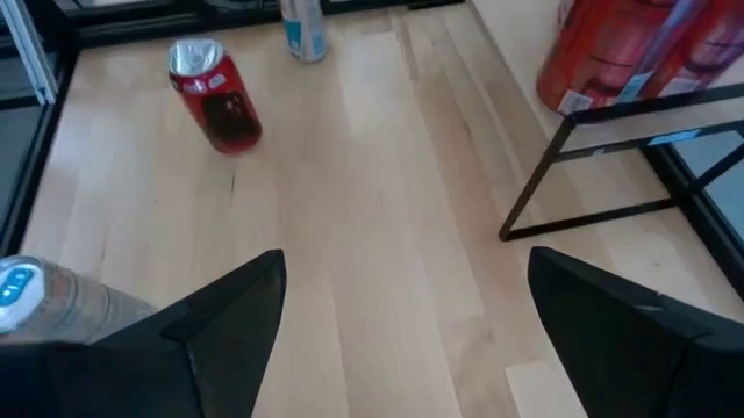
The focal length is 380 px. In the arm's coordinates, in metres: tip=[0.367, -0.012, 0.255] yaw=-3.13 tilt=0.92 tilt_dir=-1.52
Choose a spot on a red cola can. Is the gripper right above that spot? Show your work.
Red cola can: pixel (205, 76)
Spot straight below the gripper: (396, 389)
Offset right in the image ≈ -0.176 m
Offset up in the image ≈ 0.257 m
Image right, in the arm's axes = (cos(yaw), sin(yaw)) = (cos(-3.13), sin(-3.13)) = (-1.000, -0.012)
Image up, in the arm's axes = (-sin(yaw), cos(yaw)) = (0.012, -1.000)
Move = offset right × image right + offset up × image up = -0.176 × (-1.000, -0.012) + 0.257 × (0.012, -1.000) = (0.179, -0.255) m
Target = tip + move = (0.367, -0.012) + (0.179, -0.255) = (0.546, -0.267) m
Distance to move = √(0.179² + (-0.255)²) = 0.312 m
Lined up (within 0.02 m)? 0.312 ≥ 0.02, so no
